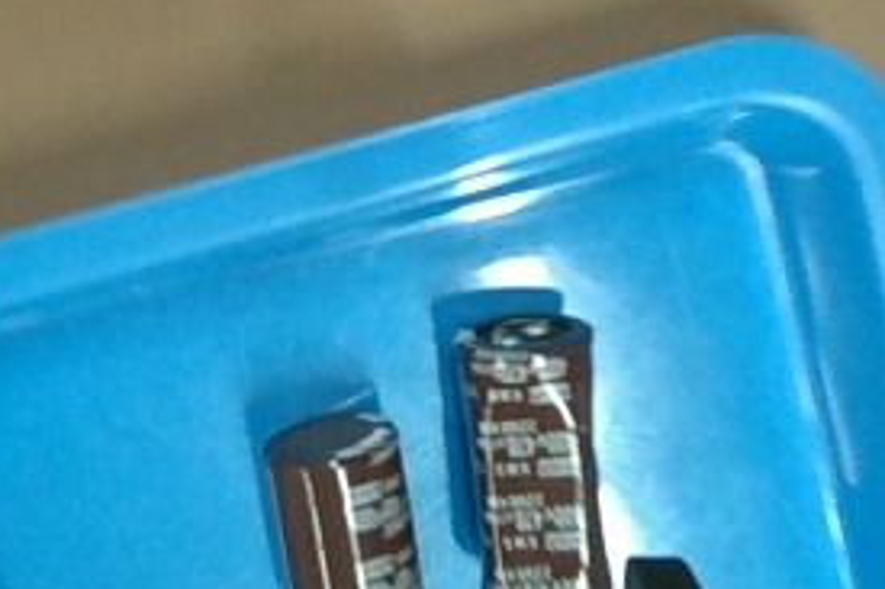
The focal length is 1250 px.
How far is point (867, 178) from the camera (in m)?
0.251
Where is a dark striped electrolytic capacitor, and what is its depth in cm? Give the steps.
Position in the image: (339, 484)
Opposite edges: (284, 551), (414, 529)
Apparent span = √((414 - 284)² + (551 - 529)²) = 132 px
Real span ≈ 2.8 cm
Distance from the camera = focal length · real span / apparent span = 1250 · 2.8 / 132 = 26.5 cm
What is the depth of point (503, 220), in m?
0.279
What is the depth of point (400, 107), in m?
0.277
